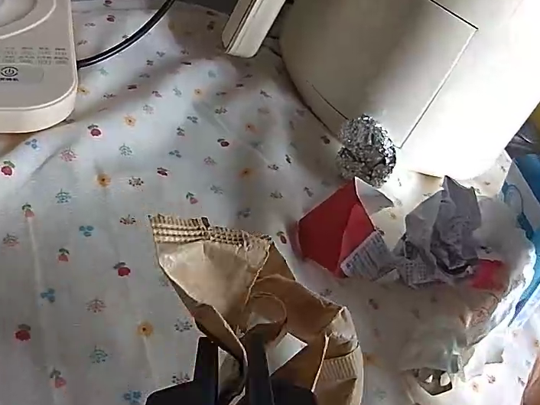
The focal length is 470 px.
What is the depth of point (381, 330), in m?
0.245
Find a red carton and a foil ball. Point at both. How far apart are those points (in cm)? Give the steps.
Red carton: at (338, 232), depth ≈ 24.5 cm
Foil ball: at (369, 148), depth ≈ 29.8 cm
Offset across the image ≈ 6.6 cm
Depth offset = 29.8 - 24.5 = 5.3 cm
Distance = √(offset across the image² + depth offset²) = √(6.6² + 5.3²) = 8.5 cm
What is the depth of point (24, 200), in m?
0.219
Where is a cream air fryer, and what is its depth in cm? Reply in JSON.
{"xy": [449, 2], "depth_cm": 24.9}
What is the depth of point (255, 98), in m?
0.337
